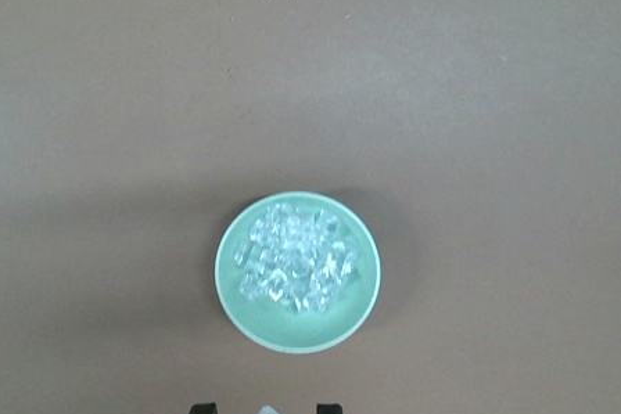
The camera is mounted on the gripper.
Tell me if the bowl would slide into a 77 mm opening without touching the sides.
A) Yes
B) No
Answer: B
